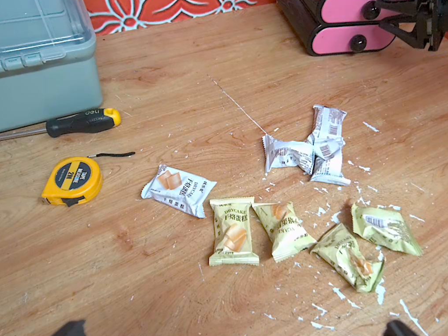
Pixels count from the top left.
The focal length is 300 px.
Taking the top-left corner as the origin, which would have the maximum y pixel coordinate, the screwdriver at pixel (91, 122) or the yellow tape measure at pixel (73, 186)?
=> The yellow tape measure.
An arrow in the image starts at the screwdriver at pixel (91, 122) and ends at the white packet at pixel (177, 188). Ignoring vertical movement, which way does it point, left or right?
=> Right.
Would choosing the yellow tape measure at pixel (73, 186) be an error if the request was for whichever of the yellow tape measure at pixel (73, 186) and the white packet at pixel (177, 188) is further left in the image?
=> No.
